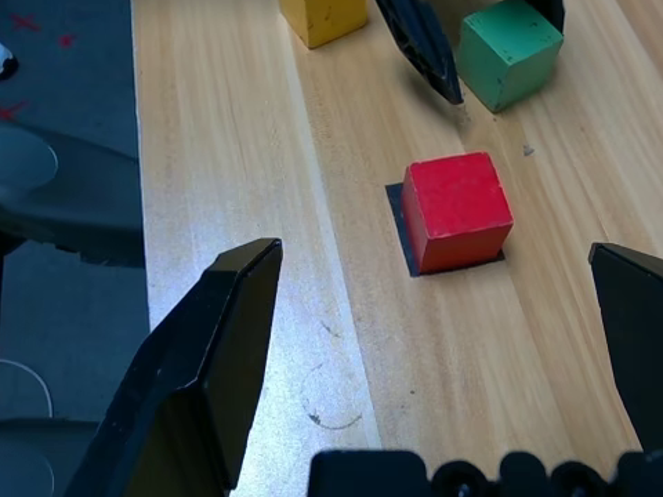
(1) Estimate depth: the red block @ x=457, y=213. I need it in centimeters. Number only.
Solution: 24.0
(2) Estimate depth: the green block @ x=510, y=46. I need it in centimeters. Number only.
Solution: 29.0
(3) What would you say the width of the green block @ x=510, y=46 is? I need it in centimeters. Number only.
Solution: 5.5
